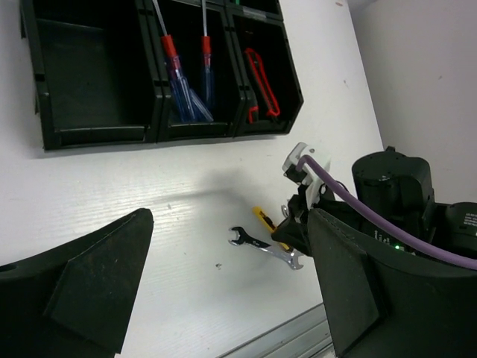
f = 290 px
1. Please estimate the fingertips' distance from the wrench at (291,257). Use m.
0.369 meters
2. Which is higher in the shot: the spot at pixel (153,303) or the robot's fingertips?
the robot's fingertips
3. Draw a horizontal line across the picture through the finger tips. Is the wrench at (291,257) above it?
no
